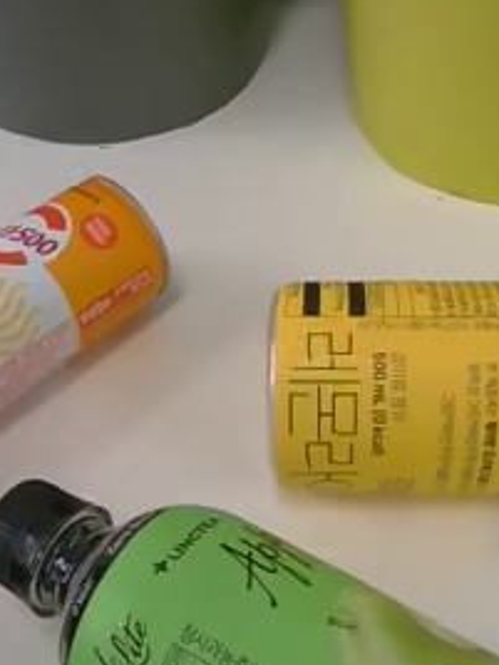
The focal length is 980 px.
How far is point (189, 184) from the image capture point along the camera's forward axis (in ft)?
1.452

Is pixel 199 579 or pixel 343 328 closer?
pixel 199 579

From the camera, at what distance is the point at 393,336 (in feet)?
0.904

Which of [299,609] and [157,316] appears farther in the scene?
[157,316]

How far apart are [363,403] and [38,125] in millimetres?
267

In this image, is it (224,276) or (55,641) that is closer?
(55,641)

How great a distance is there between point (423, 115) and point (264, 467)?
175 millimetres

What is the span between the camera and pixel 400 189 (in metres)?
0.433

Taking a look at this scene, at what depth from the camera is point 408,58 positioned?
396mm

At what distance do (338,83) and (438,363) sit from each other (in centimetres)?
26.9

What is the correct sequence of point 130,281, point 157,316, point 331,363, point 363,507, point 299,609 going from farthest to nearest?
point 157,316 → point 130,281 → point 363,507 → point 331,363 → point 299,609

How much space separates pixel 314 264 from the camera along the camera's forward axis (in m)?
0.398

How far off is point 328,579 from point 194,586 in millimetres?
31

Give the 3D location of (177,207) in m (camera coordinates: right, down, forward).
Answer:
(-0.032, -0.056, 0.430)

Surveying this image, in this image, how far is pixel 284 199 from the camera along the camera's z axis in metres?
0.432

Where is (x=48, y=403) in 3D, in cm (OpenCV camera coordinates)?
(-7.2, 2.5, 34.8)

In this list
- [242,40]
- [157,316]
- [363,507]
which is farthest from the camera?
[242,40]

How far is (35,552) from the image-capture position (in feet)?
0.827

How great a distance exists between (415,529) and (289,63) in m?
0.298

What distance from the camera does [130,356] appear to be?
1.196 feet

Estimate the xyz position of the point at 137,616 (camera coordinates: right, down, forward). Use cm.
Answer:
(-2.5, 6.4, 21.9)

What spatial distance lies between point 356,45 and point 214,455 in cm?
20.5

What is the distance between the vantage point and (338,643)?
0.685 feet
